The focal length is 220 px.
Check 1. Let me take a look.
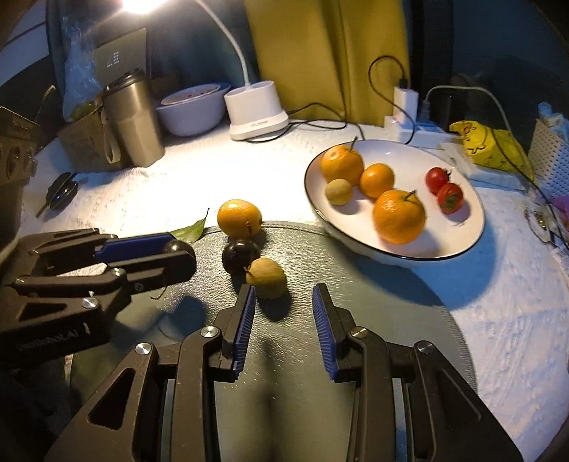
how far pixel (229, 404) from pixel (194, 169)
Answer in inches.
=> 11.2in
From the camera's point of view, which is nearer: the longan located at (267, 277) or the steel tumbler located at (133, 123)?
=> the longan
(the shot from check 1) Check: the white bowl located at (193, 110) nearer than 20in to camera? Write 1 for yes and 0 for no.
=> 1
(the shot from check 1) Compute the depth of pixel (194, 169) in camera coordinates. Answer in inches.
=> 11.4in
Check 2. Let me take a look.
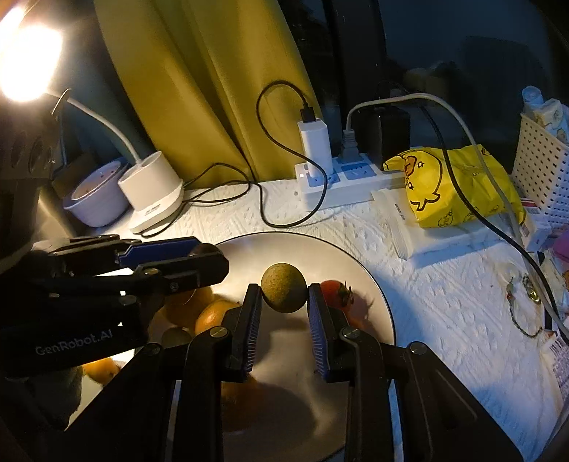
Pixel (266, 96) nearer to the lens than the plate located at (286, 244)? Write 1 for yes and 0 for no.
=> 0
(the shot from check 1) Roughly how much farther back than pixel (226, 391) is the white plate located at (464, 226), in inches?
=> 1.9in
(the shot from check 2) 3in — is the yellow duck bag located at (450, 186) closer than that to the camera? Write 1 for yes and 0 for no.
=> 0
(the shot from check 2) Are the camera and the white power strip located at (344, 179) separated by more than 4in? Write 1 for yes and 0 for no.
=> 1
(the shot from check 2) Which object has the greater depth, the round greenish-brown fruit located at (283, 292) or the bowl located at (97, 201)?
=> the bowl
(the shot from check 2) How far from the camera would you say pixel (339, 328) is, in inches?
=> 3.2in
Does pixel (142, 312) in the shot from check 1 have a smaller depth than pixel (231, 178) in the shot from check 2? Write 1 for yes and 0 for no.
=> 1
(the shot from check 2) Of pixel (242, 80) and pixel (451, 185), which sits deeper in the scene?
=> pixel (242, 80)
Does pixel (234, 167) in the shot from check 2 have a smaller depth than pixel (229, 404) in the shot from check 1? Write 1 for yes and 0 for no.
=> 0
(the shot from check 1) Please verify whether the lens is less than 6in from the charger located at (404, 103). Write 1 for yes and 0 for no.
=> 0
